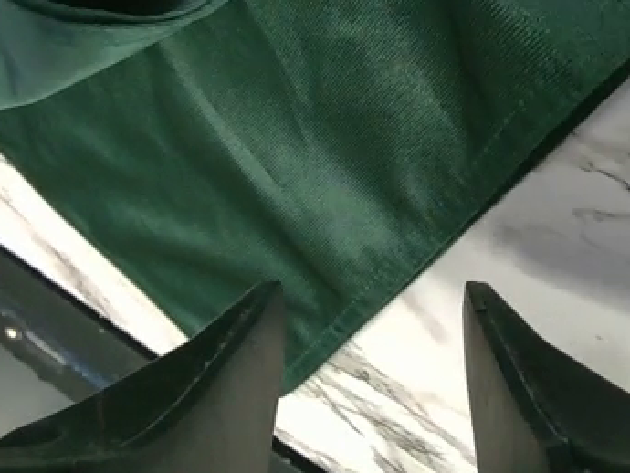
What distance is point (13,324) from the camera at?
~45.0 cm.
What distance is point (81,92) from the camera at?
~22.6 cm.
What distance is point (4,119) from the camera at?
~27.4 cm.
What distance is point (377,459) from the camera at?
~25.9 cm.
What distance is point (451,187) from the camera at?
~15.0 cm.
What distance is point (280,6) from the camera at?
~15.0 cm.
